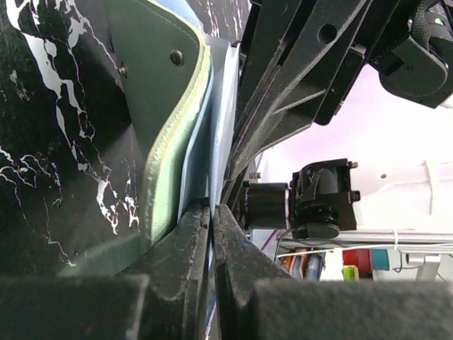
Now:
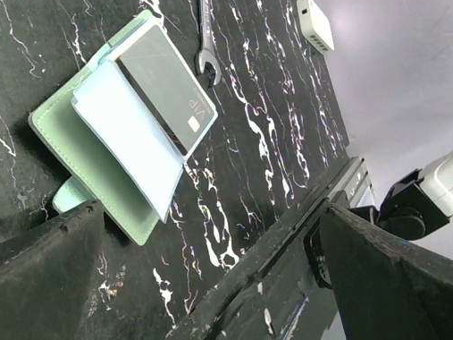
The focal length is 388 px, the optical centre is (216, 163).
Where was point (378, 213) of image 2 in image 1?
[291, 193]
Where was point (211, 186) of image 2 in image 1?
[132, 219]
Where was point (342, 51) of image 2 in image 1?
out of view
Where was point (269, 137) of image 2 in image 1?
hidden
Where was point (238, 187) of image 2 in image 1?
hidden
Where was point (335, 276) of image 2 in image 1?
on the gripper
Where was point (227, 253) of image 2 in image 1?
hidden
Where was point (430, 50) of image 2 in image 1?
hidden
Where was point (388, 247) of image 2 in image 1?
on the gripper
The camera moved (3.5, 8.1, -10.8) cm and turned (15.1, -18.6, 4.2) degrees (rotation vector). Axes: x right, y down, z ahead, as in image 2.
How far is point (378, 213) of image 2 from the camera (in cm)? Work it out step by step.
Same point in image 1: (291, 193)
Lens distortion: small
Corrected for the turn = (291, 193) rotated by (-15.1, 18.6, -4.2) degrees = (453, 301)
Parallax in y = 301 - 213 = 88 px
Pixels from centre = 301 - 163 = 138 px
Depth = (focal length × move down - pixels from centre × move ahead) / parallax = (388 × 8.1 - 138 × (-10.8)) / 88 = (3142.8 - (-1490.4)) / 88 = 4633.2 / 88 = 52.6 cm
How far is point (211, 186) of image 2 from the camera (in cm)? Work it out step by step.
Same point in image 1: (132, 219)
Lens distortion: small
Corrected for the turn = (132, 219) rotated by (-15.1, 18.6, -4.2) degrees = (267, 331)
Parallax in y = 331 - 186 = 145 px
Pixels from centre = 331 - 163 = 168 px
Depth = (focal length × move down - pixels from centre × move ahead) / parallax = (388 × 8.1 - 168 × (-10.8)) / 145 = (3142.8 - (-1814.4)) / 145 = 4957.2 / 145 = 34.2 cm
